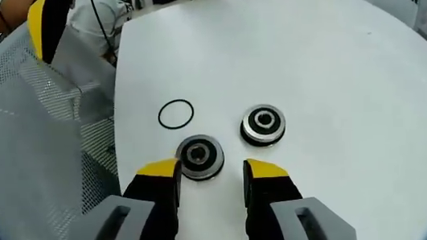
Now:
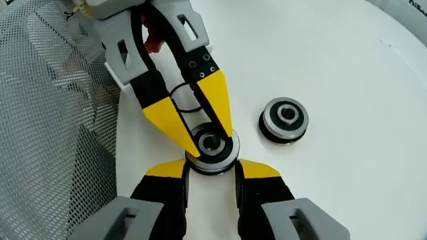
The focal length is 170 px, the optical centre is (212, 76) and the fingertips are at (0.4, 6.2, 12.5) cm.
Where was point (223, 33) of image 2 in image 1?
[201, 48]
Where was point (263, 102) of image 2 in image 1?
[242, 110]
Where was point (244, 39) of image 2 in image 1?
[222, 52]
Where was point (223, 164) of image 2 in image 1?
[210, 171]
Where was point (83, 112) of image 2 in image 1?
[83, 138]
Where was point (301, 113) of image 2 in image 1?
[278, 117]
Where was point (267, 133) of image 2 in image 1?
[248, 139]
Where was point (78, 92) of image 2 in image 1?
[75, 119]
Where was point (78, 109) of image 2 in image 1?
[78, 135]
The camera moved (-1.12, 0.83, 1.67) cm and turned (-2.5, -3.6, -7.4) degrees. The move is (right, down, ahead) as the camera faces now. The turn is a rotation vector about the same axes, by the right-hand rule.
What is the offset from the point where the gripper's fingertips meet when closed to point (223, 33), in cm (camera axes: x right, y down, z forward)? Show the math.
Same point in image 1: (201, 48)
Lens distortion: small
Corrected for the turn = (201, 48) rotated by (2.5, 3.6, 7.4) degrees = (216, 40)
Parallax in x = 216 - 223 = -7 px, too small to triangulate
Depth ~ 27.7 cm
Right of the camera ~ 1.8 cm
Down from the camera ~ -7.2 cm
Offset = (right, down, depth) - fingertips = (1.8, -7.2, 27.7) - (0.4, 6.2, 12.5) = (1.4, -13.4, 15.2) cm
Would closing now pinch that exact spot? no
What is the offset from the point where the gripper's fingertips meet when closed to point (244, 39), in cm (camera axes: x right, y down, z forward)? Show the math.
Same point in image 1: (222, 52)
Lens distortion: small
Corrected for the turn = (222, 52) rotated by (2.5, 3.6, 7.4) degrees = (236, 46)
Parallax in x = 236 - 244 = -8 px, too small to triangulate
Depth ~ 25.9 cm
Right of the camera ~ 5.0 cm
Down from the camera ~ -5.8 cm
Offset = (right, down, depth) - fingertips = (5.0, -5.8, 25.9) - (0.4, 6.2, 12.5) = (4.6, -12.0, 13.4) cm
Would closing now pinch that exact spot? no
